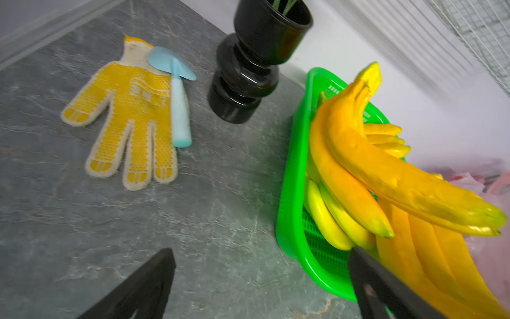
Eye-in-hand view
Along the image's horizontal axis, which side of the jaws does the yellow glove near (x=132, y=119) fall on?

left

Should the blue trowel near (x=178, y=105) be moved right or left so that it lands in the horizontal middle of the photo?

right

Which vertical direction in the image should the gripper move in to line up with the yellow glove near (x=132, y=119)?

up

